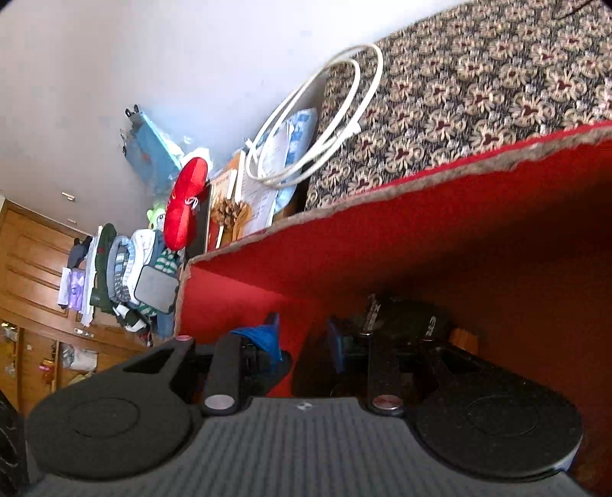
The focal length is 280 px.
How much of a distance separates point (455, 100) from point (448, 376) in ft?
0.855

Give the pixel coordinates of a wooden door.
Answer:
(34, 275)

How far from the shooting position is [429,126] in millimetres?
236

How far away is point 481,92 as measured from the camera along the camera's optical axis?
19.9 cm

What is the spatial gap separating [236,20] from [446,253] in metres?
0.470

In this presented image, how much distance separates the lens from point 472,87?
206 millimetres

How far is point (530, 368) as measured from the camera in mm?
118

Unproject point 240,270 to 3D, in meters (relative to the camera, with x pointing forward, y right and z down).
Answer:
(0.188, -0.044, 0.015)

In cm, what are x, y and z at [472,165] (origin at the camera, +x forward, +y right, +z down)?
(6.8, 4.7, -2.3)

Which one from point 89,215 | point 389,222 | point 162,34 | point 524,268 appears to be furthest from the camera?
point 89,215

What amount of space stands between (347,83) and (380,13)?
0.133 meters

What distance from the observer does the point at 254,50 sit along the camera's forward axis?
15.87 inches

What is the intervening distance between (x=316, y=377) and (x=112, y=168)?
99.6cm

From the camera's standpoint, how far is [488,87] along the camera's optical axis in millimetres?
193

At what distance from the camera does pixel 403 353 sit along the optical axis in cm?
8.4

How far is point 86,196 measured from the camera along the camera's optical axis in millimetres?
1084

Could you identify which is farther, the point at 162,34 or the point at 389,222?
the point at 162,34

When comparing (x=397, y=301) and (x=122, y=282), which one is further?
(x=122, y=282)
